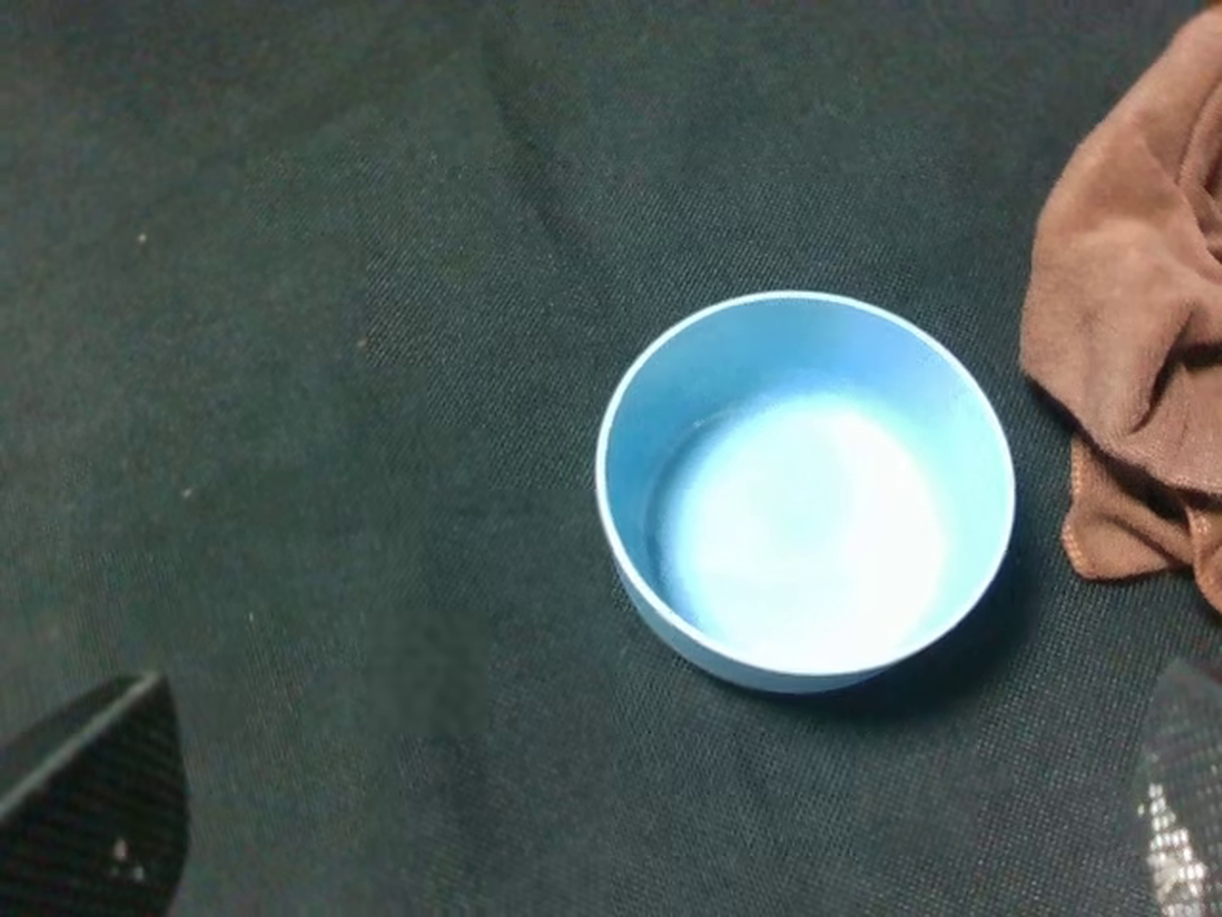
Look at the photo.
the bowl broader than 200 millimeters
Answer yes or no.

No

